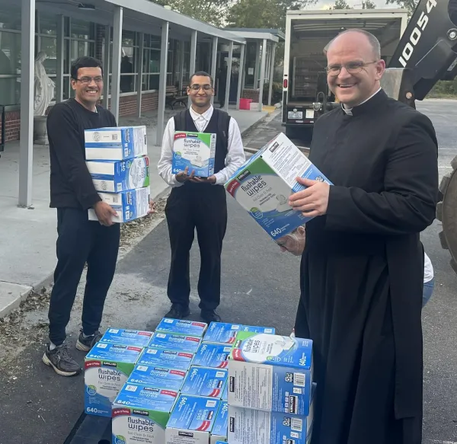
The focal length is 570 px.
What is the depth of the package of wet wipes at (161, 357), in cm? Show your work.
Edges: (140, 355), (191, 361)
Actual span ≈ 27.5 cm
Span in pixels = √((191 - 140)² + (361 - 355)²) = 51 px
Distance from the camera = focal length · actual span / span in pixels = 570 · 27.5 / 51 = 307.4 cm
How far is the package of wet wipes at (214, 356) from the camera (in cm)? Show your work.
Edges: (195, 354), (229, 358)
Actual span ≈ 18.3 cm
Span in pixels = √((229 - 195)² + (358 - 354)²) = 34 px
Distance from the camera = focal length · actual span / span in pixels = 570 · 18.3 / 34 = 306.8 cm
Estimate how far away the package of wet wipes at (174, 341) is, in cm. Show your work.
Edges: (150, 339), (199, 346)
Actual span ≈ 27.8 cm
Span in pixels = √((199 - 150)² + (346 - 339)²) = 49 px
Distance from the camera = focal length · actual span / span in pixels = 570 · 27.8 / 49 = 323.4 cm
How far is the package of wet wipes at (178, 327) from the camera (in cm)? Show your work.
Edges: (158, 323), (205, 330)
Actual span ≈ 28.3 cm
Span in pixels = √((205 - 158)² + (330 - 323)²) = 48 px
Distance from the camera = focal length · actual span / span in pixels = 570 · 28.3 / 48 = 336.1 cm
